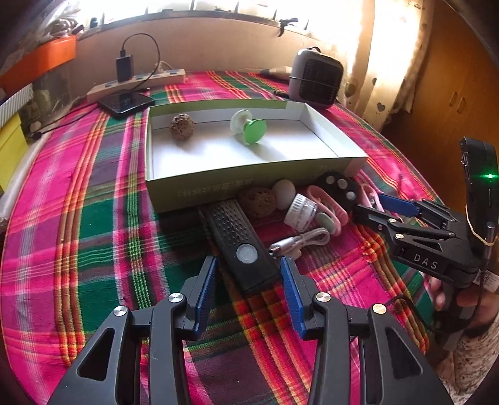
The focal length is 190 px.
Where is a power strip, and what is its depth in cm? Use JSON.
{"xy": [175, 76], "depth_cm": 34.2}
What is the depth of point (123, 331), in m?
0.051
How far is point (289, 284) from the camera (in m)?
0.093
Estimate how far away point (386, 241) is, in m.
0.166
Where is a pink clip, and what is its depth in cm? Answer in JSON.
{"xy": [326, 206], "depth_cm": 16.4}
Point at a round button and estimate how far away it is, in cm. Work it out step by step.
Position in the image: (246, 253)
Endpoints: (239, 246), (254, 261)
Size in pixels = √((254 − 239)² + (261 − 246)²) = 21 px
Physical size ≈ 1.4 cm
Depth = focal length × physical size ÷ size in pixels = 190 × 1.4 ÷ 21 = 12.7 cm
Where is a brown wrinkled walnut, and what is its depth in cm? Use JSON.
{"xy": [182, 124], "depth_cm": 19.1}
